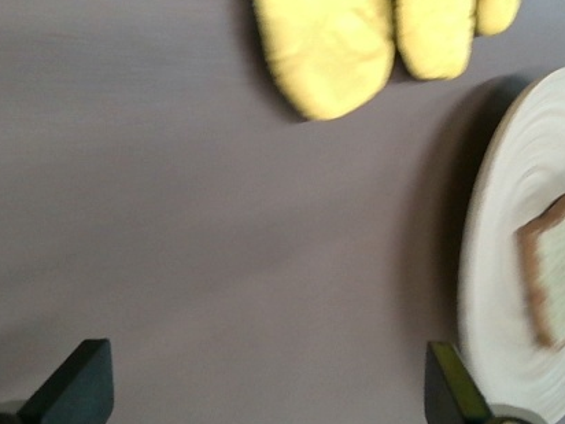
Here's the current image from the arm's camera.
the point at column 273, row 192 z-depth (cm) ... 28.6
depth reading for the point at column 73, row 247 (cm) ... 22.3
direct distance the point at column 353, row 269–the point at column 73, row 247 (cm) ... 17.3
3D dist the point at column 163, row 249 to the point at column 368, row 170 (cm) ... 14.2
